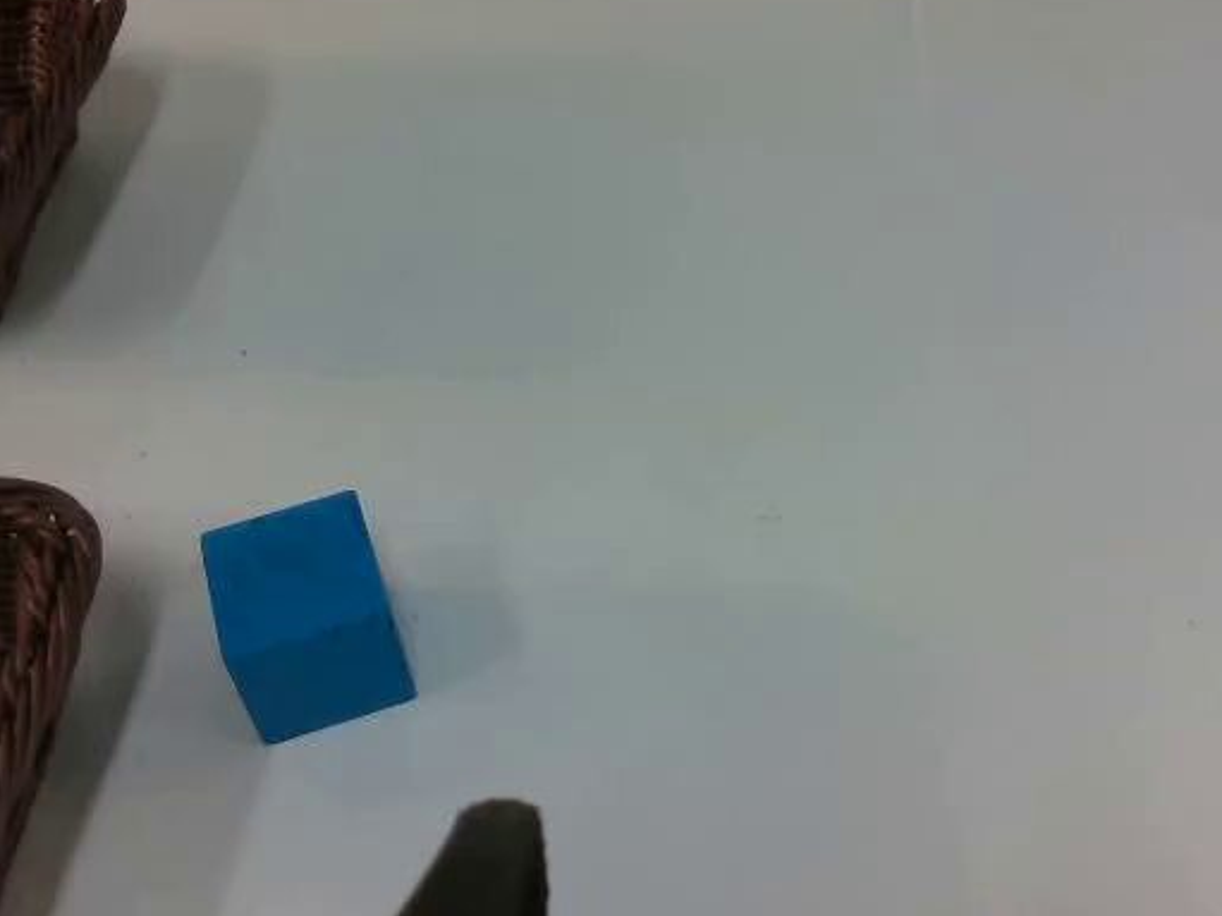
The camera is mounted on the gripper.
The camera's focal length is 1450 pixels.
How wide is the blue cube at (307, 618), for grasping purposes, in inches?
~1.9 in

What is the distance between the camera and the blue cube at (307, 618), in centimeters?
~41.7 cm

